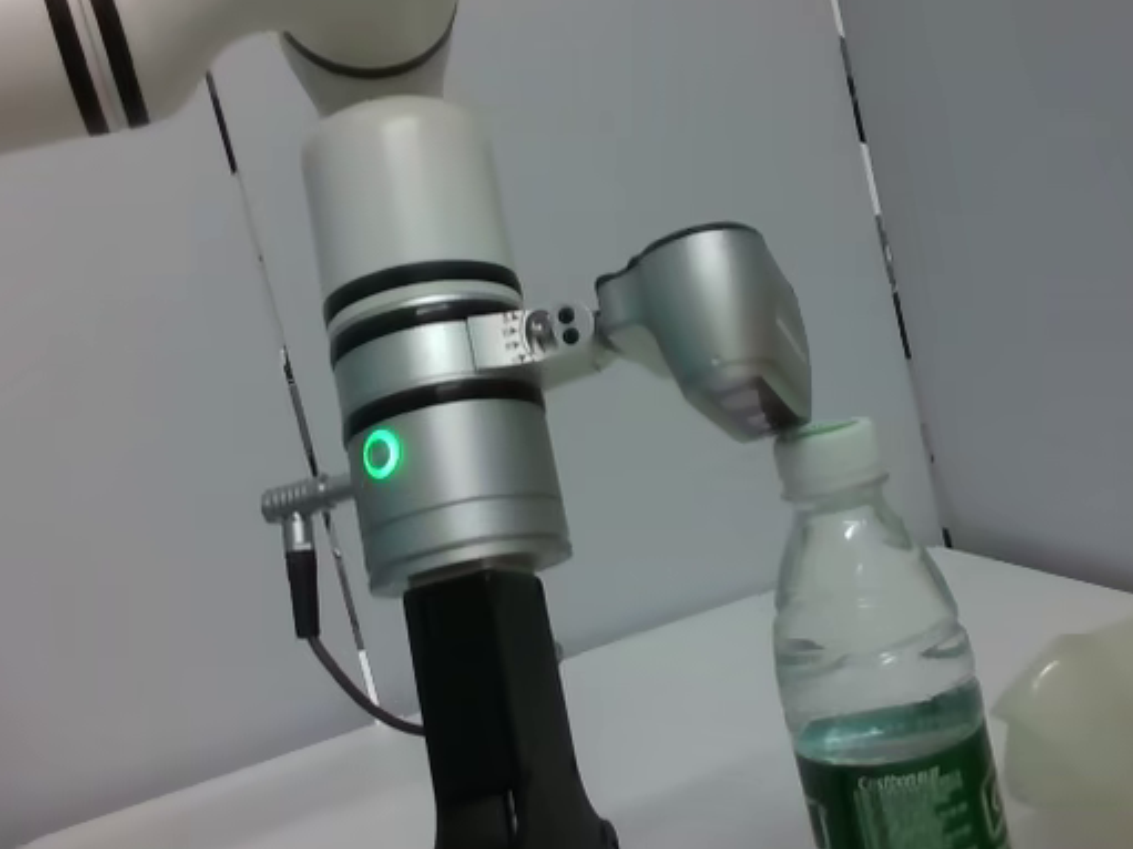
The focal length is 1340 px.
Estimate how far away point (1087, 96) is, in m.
0.687
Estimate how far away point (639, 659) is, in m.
0.817
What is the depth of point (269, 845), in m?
0.660
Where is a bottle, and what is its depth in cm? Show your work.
Location: (879, 692)
Opposite edges: (781, 697), (972, 655)
Size in the image = √((972 − 781)² + (697 − 655)²) = 196 px
Real size ≈ 5.8 cm
Depth = focal length × real size ÷ size in the image = 1340 × 5.8 ÷ 196 = 39.7 cm
